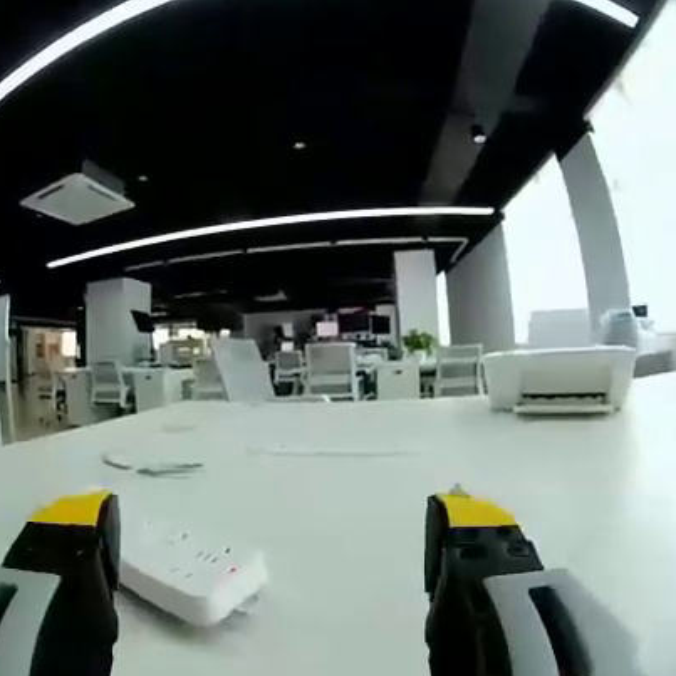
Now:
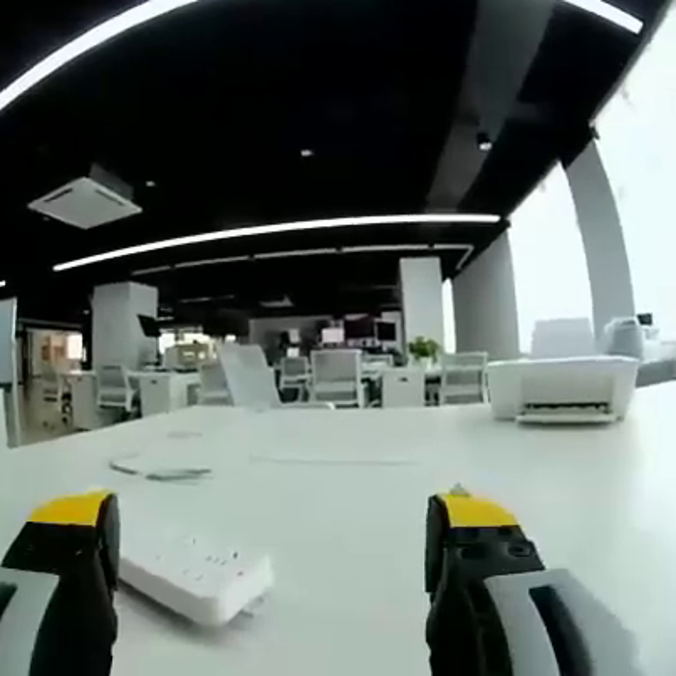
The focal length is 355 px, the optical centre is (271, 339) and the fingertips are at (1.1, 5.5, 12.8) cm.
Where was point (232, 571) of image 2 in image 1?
[224, 567]
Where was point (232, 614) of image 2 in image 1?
[225, 614]
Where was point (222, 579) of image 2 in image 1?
[213, 576]
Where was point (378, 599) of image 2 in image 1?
[375, 598]
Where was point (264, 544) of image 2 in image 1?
[257, 539]
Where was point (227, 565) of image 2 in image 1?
[218, 561]
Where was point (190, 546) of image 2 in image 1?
[180, 541]
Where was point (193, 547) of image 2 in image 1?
[183, 543]
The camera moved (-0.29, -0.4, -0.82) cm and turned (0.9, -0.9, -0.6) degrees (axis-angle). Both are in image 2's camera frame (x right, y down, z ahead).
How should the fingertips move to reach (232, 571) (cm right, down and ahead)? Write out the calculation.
Same point in image 1: (224, 567)
Lens distortion: too large to triangulate
Estimated depth ≈ 19.8 cm
Right of the camera ≈ -2.6 cm
Down from the camera ≈ 15.4 cm
Offset = (right, down, depth) − fingertips = (-2.6, 15.4, 19.8) − (1.1, 5.5, 12.8) = (-3.7, 9.9, 7.0) cm
Is that point where the fingertips would close? no
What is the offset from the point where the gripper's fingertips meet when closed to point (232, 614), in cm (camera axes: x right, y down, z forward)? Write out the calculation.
Same point in image 1: (225, 614)
Lens distortion: too large to triangulate
Estimated depth ≈ 17.1 cm
Right of the camera ≈ -2.5 cm
Down from the camera ≈ 17.2 cm
Offset = (right, down, depth) − fingertips = (-2.5, 17.2, 17.1) − (1.1, 5.5, 12.8) = (-3.6, 11.7, 4.3) cm
Is that point where the fingertips would close? no
